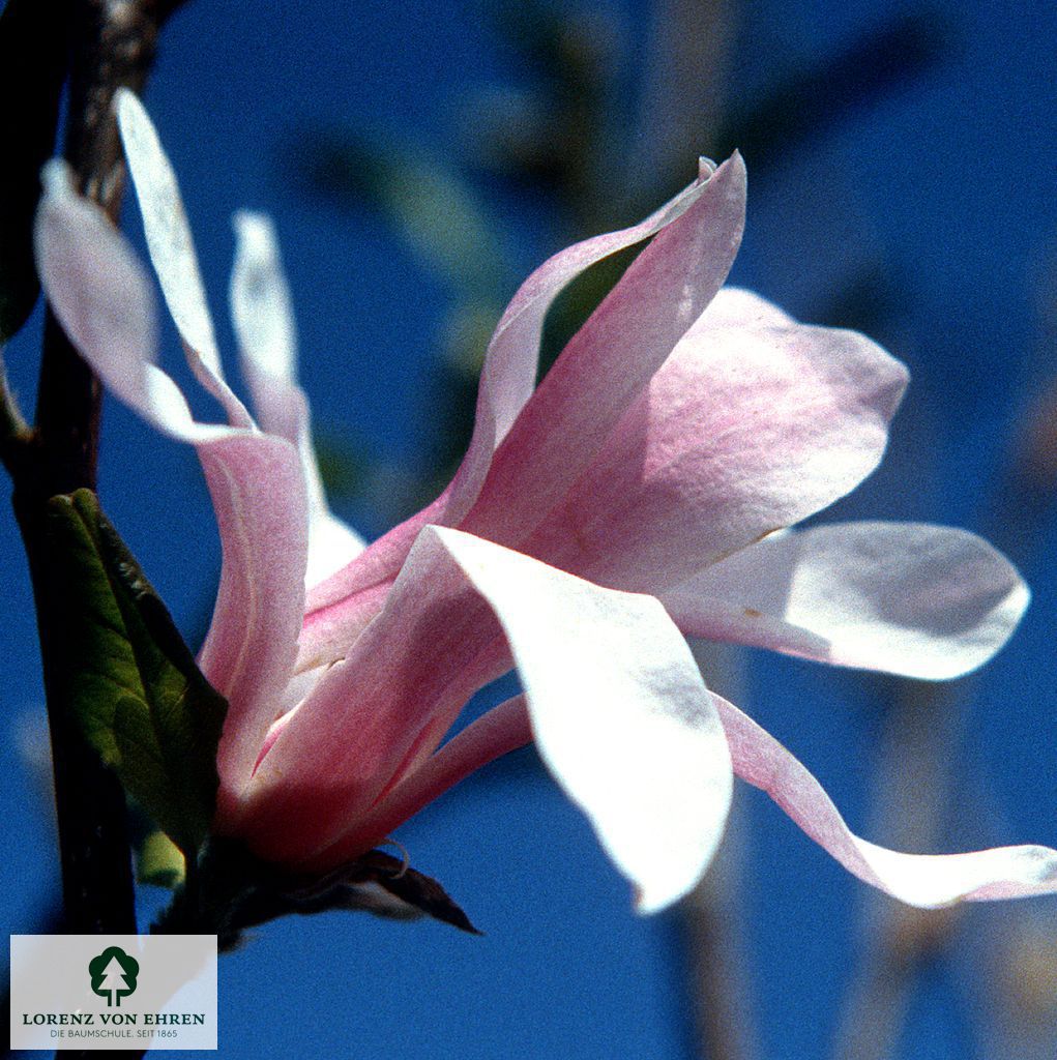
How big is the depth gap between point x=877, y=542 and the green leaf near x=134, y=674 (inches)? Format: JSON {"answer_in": 1.5}
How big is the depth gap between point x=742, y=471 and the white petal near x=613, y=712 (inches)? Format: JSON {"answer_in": 1.4}
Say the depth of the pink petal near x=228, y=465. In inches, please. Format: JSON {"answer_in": 7.5}
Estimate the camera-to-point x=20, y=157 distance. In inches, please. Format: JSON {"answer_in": 8.0}
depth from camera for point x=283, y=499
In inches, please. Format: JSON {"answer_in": 7.6}
